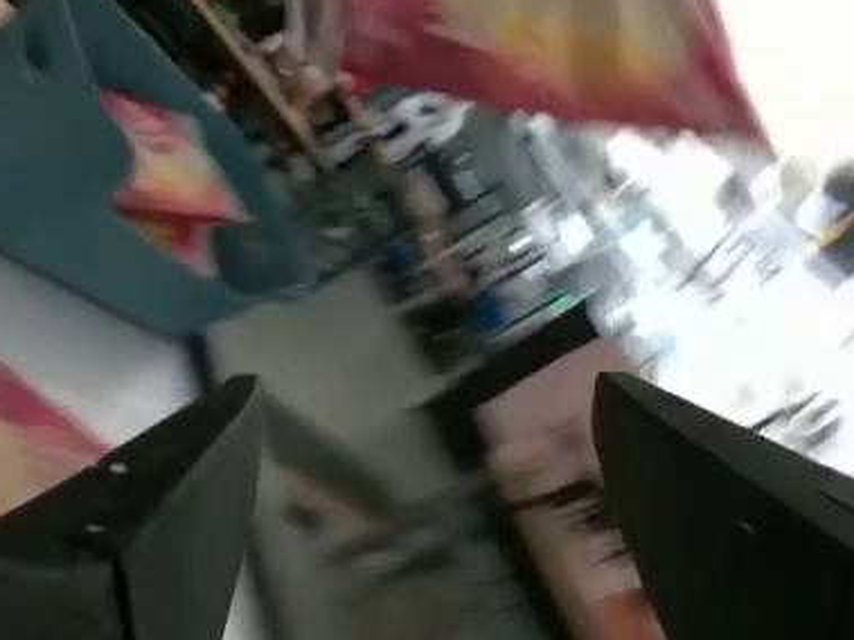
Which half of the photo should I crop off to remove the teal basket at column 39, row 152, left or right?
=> left
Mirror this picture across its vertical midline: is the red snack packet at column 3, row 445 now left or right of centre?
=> right
